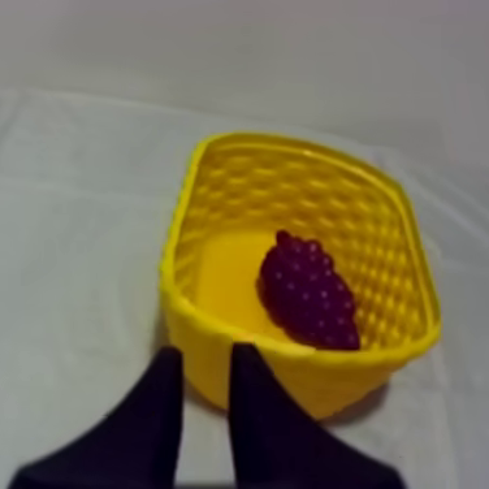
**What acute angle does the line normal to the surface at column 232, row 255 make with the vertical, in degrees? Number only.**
2

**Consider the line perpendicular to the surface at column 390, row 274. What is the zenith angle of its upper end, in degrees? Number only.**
74

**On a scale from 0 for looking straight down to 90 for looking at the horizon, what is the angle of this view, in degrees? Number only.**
47

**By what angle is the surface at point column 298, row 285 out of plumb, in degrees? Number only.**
50

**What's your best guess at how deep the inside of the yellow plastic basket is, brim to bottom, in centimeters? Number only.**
10.5

